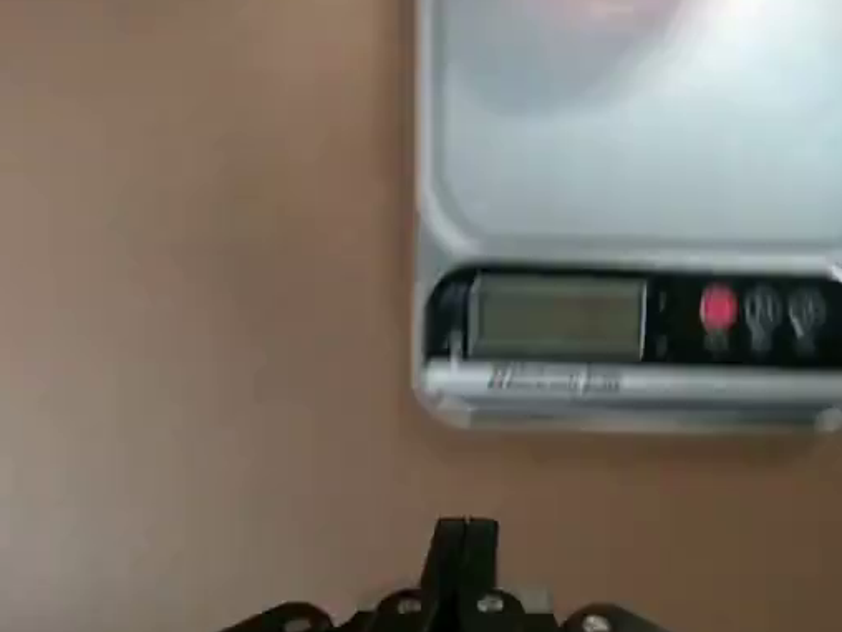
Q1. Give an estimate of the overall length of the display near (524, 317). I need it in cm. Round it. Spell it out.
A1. five centimetres

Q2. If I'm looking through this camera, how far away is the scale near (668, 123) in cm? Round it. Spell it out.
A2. eighteen centimetres

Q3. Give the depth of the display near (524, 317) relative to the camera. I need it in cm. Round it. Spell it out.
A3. twenty centimetres

